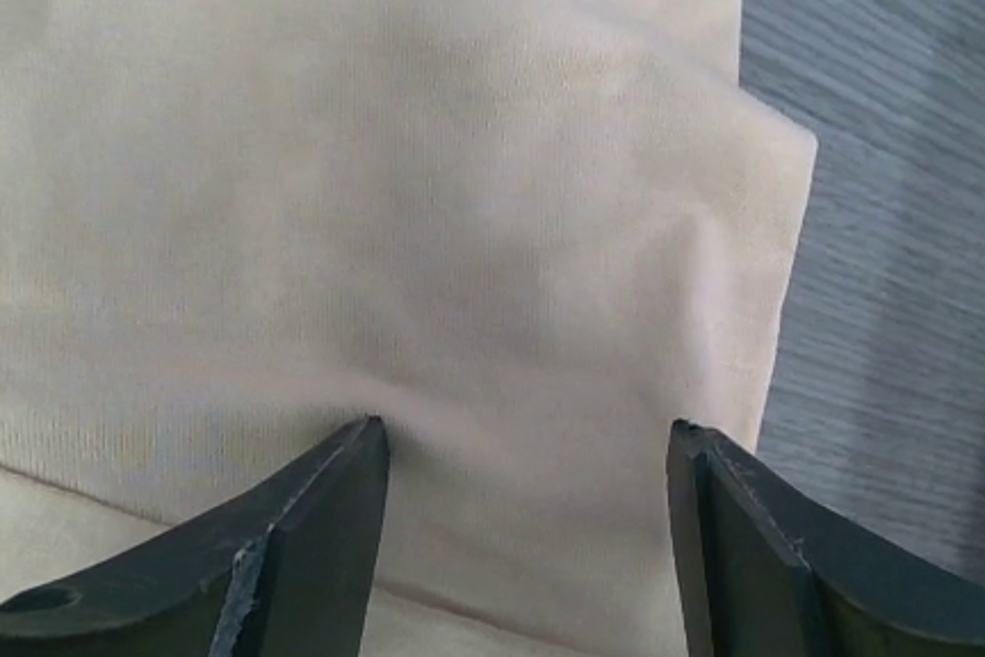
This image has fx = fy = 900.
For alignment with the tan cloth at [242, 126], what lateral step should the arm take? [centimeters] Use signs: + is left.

+4.6

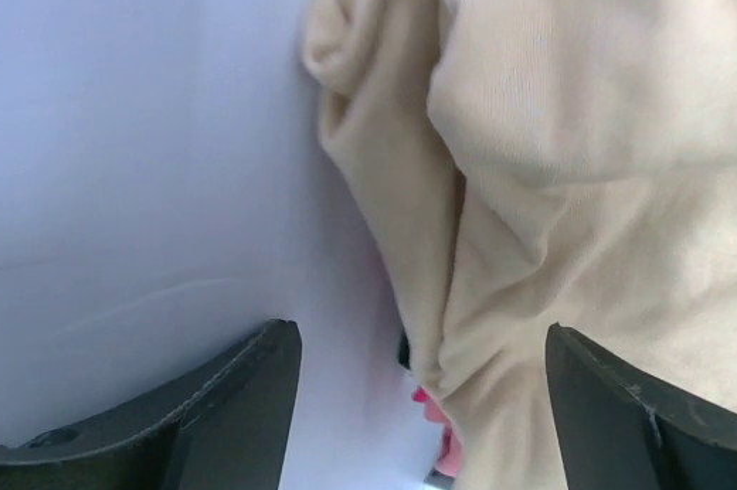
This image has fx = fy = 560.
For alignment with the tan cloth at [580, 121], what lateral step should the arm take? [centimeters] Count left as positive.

-3.3

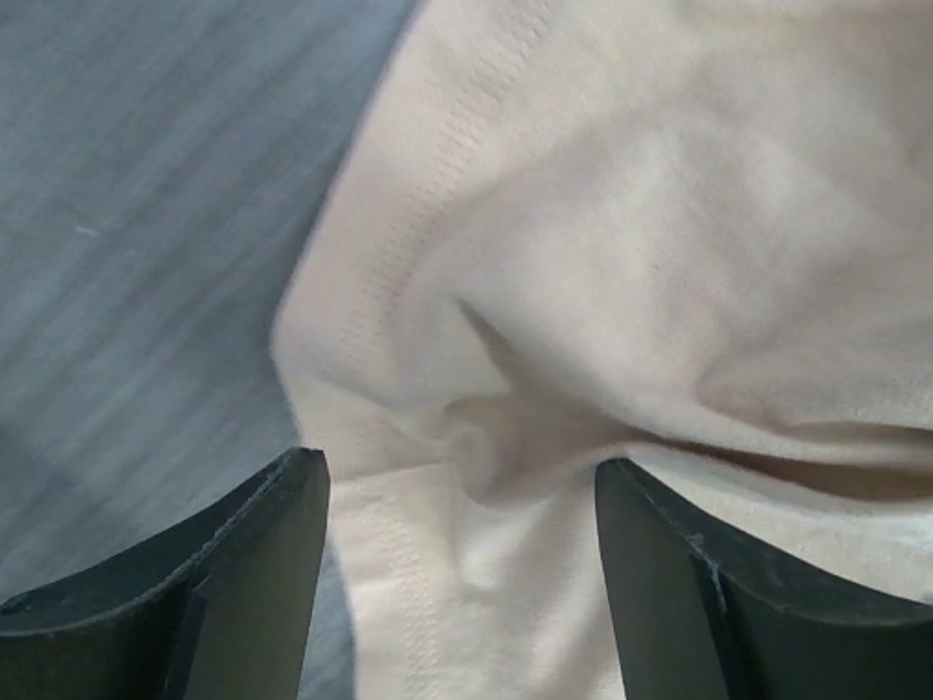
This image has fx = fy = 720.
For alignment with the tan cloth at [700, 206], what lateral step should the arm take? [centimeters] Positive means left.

-5.4

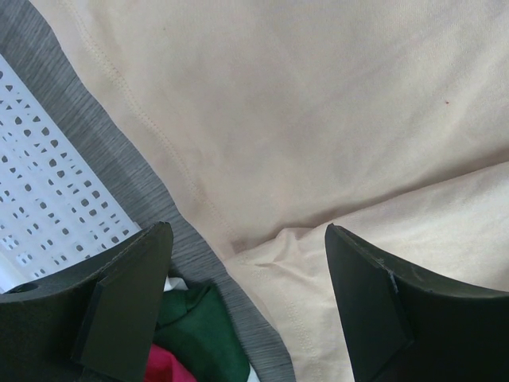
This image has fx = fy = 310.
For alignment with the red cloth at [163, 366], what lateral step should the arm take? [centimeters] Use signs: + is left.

+6.5

